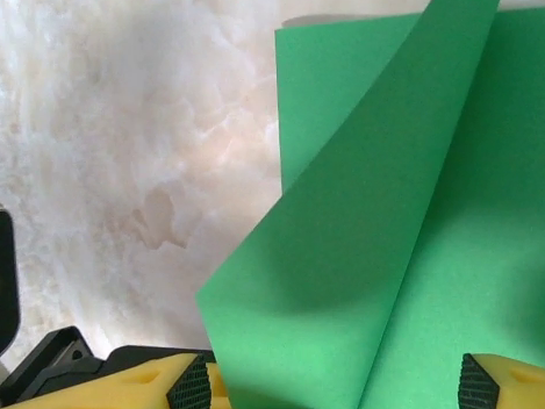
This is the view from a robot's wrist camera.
To bring the jaws onto the green sheet located at (x=535, y=244) vertically in the wrist view, the gripper should travel 2.3 centimetres up.
In the gripper's forward direction, the gap from the tips to the green sheet located at (x=535, y=244) measures 1.3 centimetres.
